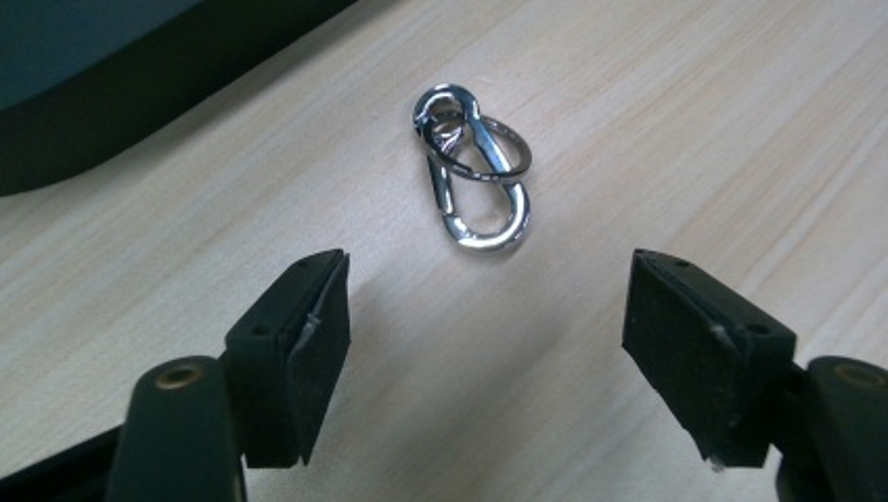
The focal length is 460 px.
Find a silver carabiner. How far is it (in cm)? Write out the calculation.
Pixel: (449, 111)
Edge pixels: (457, 87), (503, 247)
Apparent size = sqrt((503 - 457)^2 + (247 - 87)^2) = 166 px
Real size ≈ 4.7 cm
Distance = focal length * real size / apparent size = 460 * 4.7 / 166 = 13.0 cm
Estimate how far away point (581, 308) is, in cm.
12.4
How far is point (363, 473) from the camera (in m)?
0.112
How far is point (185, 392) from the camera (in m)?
0.060
